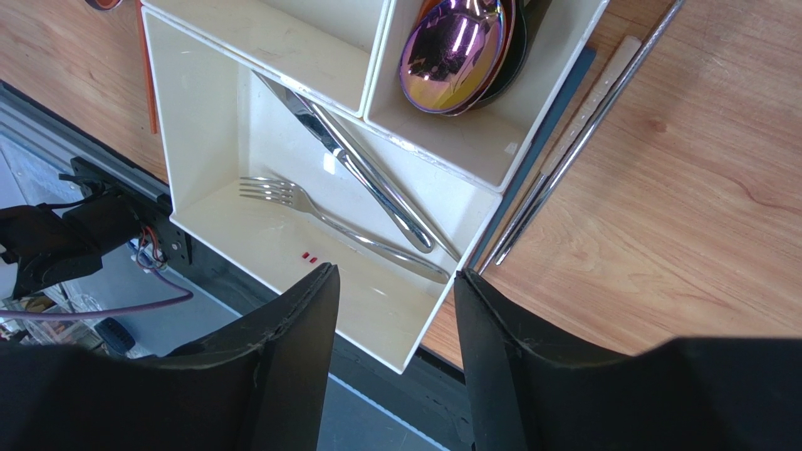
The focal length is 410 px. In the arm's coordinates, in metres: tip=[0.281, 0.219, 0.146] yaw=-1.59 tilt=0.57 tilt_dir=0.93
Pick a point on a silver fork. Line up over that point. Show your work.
Silver fork: at (279, 191)
Where the gripper would land: (494, 149)
Error right in the picture: about -0.183 m
Error up in the picture: about -0.070 m
Picture right, in the arm's axes = (cos(yaw), sin(yaw)) = (cos(-1.59), sin(-1.59)) = (-0.019, -1.000)
Picture up, in the arm's axes = (-sin(yaw), cos(yaw)) = (1.000, -0.019)
Move = error right * picture right + error up * picture up = -0.183 * (-0.019, -1.000) + (-0.070) * (1.000, -0.019) = (-0.067, 0.184) m
Target = tip + move = (0.281, 0.219) + (-0.067, 0.184) = (0.214, 0.403) m
Distance to move = sqrt((-0.067)^2 + 0.184^2) = 0.196 m
Lined up already (within 0.02 m)? 0.196 >= 0.02, so no
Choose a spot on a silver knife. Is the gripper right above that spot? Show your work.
Silver knife: at (313, 116)
Where the gripper would land: (494, 149)
Error right in the picture: about -0.131 m
Error up in the picture: about 0.005 m
Picture right, in the arm's axes = (cos(yaw), sin(yaw)) = (cos(-1.59), sin(-1.59)) = (-0.019, -1.000)
Picture up, in the arm's axes = (-sin(yaw), cos(yaw)) = (1.000, -0.019)
Move = error right * picture right + error up * picture up = -0.131 * (-0.019, -1.000) + 0.005 * (1.000, -0.019) = (0.007, 0.131) m
Target = tip + move = (0.281, 0.219) + (0.007, 0.131) = (0.288, 0.350) m
Distance to move = sqrt(0.007^2 + 0.131^2) = 0.131 m
Lined up (within 0.02 m)? 0.131 >= 0.02, so no
